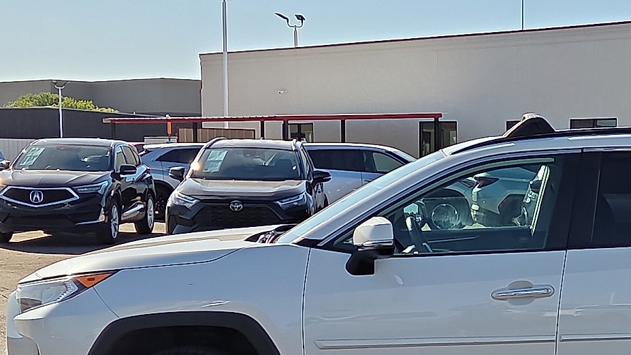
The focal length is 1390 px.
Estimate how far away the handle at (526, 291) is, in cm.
573.7
